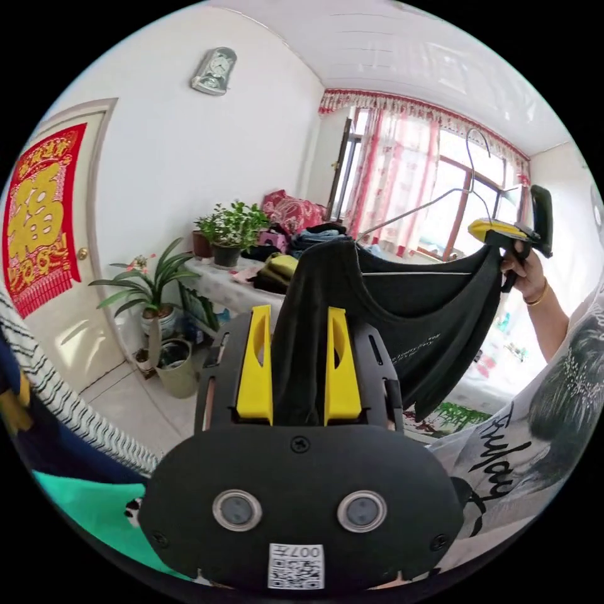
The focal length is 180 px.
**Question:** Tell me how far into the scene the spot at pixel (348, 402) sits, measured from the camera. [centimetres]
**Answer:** Maybe 6.4 centimeters.

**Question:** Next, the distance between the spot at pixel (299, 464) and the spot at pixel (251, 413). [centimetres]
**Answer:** ~2.8 centimeters

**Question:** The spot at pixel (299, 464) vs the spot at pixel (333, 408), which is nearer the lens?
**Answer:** Going with the spot at pixel (299, 464).

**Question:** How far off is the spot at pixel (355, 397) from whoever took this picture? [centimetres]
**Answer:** Somewhere near 6.6 centimeters.

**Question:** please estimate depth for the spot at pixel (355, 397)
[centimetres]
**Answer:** About 6.6 centimeters from the camera.

